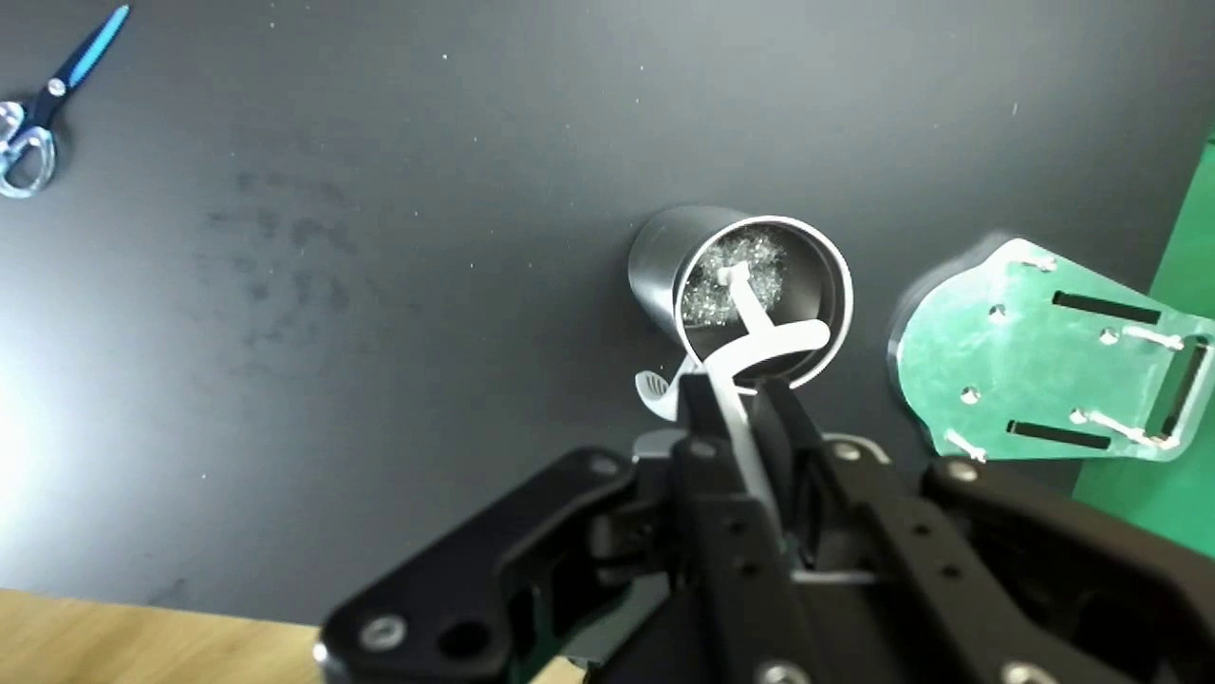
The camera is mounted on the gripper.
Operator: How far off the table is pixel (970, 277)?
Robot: About 20 millimeters
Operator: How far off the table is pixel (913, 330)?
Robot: About 19 millimeters
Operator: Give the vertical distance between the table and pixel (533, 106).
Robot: About 0 millimeters
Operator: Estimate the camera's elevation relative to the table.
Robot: About 551 millimeters
